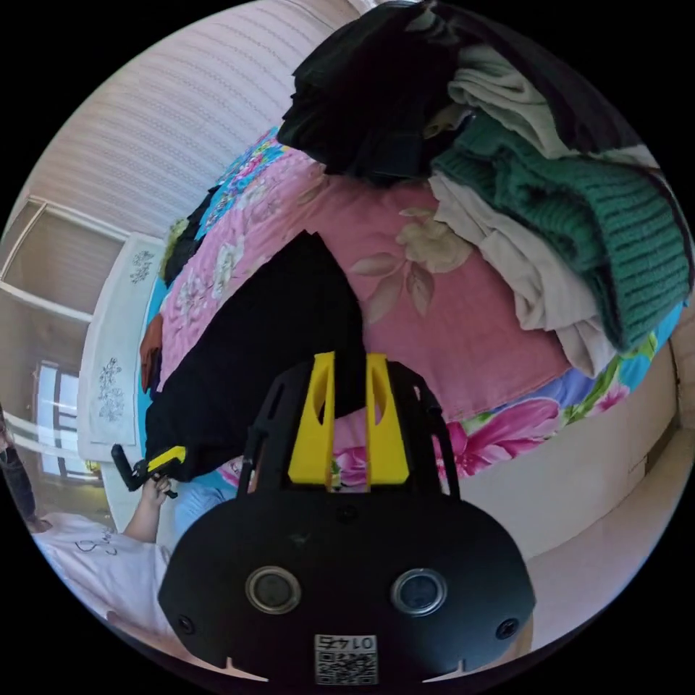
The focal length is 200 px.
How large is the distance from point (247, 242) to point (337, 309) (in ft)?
1.178

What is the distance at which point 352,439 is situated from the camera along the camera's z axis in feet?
0.700

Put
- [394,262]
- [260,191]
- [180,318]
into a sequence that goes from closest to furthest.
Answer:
[394,262] → [260,191] → [180,318]

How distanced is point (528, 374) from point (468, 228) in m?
0.155

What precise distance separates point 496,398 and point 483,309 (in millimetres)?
82

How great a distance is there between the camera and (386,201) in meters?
0.231

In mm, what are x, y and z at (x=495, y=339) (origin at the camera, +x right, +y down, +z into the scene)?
(131, -14, 153)

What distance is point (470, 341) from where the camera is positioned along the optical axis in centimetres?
16.3

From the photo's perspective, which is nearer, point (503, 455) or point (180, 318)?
point (503, 455)

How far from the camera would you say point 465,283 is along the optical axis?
0.171 m

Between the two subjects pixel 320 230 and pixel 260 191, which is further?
pixel 260 191

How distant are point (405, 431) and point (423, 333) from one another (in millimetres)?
133

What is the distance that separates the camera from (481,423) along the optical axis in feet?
0.532

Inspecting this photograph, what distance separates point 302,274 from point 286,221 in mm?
166

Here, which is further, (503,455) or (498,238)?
(503,455)

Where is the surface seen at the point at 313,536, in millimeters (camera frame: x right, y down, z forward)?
(-8, 45, 38)

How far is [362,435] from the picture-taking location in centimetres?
20.8

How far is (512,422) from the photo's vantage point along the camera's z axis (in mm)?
153

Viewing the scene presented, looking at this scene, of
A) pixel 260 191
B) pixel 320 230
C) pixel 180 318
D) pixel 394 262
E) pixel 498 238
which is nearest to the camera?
pixel 498 238

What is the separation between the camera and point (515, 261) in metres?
0.113

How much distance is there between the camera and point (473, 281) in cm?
16.6

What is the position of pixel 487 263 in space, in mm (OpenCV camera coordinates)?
(137, -90, 159)

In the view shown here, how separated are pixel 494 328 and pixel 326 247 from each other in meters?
0.234
